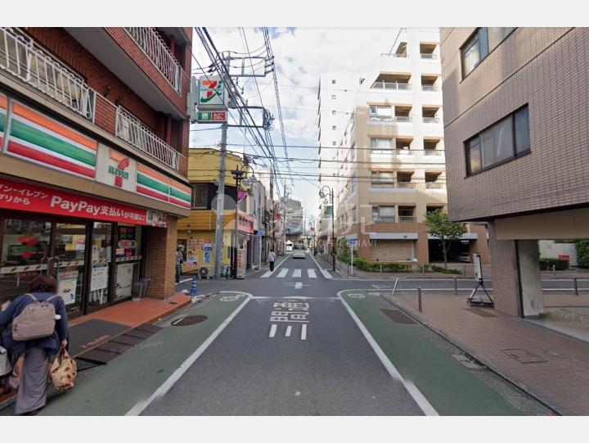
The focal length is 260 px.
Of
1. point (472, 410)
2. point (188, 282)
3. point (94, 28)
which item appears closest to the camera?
point (472, 410)

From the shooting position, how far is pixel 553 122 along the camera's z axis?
5367 millimetres

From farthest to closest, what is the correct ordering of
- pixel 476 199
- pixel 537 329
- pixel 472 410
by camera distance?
pixel 476 199 > pixel 537 329 > pixel 472 410

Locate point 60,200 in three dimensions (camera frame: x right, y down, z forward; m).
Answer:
(-4.49, -0.41, 4.92)

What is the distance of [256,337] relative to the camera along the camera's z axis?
587 centimetres

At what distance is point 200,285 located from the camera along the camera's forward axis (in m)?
13.7

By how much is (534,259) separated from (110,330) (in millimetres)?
11783

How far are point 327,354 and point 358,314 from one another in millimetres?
3539

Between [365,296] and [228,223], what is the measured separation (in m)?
10.7

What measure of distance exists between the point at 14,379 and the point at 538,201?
977 cm

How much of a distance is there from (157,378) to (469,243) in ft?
98.4

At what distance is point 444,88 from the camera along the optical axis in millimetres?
9797

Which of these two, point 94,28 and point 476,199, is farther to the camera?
point 476,199

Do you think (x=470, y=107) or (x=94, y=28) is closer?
(x=94, y=28)

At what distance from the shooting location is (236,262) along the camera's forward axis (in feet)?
53.5

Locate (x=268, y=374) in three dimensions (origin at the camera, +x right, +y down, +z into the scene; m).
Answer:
(-0.42, 2.47, 4.14)

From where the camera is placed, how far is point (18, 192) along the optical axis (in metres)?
4.12

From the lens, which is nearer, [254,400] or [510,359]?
[254,400]

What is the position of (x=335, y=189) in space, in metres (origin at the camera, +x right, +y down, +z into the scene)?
(7.80, -6.02, 48.47)

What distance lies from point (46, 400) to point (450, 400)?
213 inches

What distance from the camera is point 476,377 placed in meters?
4.23

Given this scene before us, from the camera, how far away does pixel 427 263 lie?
2409 centimetres

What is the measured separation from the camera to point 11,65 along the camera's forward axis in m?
4.37
